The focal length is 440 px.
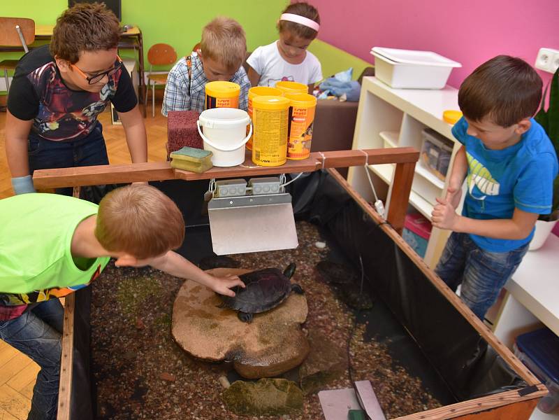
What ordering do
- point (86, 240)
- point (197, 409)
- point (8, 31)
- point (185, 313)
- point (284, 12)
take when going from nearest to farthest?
point (86, 240)
point (197, 409)
point (185, 313)
point (284, 12)
point (8, 31)

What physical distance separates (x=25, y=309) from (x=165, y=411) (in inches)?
17.7

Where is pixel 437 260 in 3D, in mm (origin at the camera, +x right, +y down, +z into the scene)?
(716, 230, 2014)

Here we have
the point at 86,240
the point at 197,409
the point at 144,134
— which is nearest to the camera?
the point at 86,240

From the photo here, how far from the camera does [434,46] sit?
262 cm

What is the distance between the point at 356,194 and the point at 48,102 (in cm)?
115

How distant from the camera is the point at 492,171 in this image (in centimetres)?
128

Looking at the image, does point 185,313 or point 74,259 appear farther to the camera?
point 185,313

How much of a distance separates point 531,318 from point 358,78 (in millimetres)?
2140

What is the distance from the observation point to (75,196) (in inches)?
60.4

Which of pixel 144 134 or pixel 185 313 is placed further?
pixel 144 134

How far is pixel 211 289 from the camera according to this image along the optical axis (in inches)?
58.3

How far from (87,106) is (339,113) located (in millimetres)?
1703

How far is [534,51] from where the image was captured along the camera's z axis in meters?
1.94

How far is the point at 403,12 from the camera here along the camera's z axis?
288 cm

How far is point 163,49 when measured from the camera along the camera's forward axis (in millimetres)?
4480

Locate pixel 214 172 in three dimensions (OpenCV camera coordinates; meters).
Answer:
(-0.18, -0.10, 1.20)

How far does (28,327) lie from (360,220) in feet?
3.83

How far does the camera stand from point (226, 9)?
4.63m

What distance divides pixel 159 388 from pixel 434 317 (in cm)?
83

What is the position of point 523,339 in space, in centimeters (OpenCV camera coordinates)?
(89, 47, 162)

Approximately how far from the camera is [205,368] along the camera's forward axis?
1.29m
